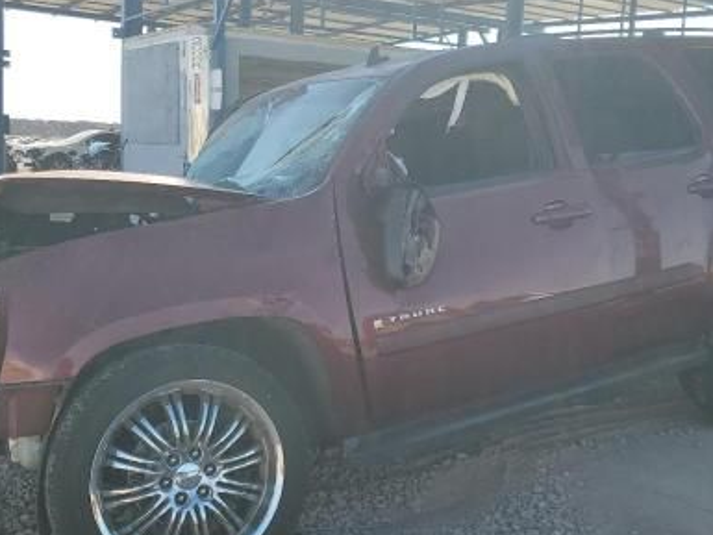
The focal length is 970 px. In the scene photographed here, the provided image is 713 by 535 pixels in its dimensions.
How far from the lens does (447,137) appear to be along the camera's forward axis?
430cm

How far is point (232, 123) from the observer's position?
5126 mm

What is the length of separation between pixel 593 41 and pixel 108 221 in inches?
93.0

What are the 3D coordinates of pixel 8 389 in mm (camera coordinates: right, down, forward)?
(-1125, 396, 3136)

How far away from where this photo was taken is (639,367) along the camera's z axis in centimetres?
440

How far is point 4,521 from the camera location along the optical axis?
3.94 meters

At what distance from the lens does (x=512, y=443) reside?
15.8 ft

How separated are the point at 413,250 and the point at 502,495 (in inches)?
50.9

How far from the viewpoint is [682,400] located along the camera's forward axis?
214 inches

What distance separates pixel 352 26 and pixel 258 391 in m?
23.6

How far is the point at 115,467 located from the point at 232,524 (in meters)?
0.47

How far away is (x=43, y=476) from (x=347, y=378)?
1.11 metres

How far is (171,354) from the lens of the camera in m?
3.25

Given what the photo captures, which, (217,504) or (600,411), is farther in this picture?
(600,411)

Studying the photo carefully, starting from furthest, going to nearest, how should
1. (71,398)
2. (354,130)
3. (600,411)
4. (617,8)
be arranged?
(617,8), (600,411), (354,130), (71,398)

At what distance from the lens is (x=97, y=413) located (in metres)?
3.12

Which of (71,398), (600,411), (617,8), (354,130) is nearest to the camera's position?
(71,398)

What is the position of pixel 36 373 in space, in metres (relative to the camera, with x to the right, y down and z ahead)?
(-1.04, 0.34, 3.14)

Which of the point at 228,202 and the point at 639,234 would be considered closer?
the point at 228,202

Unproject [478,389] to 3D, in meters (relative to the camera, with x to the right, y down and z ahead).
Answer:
(0.50, 0.50, 3.91)

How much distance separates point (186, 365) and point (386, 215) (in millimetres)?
903

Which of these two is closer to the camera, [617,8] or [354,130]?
[354,130]

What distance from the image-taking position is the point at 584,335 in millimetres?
4155
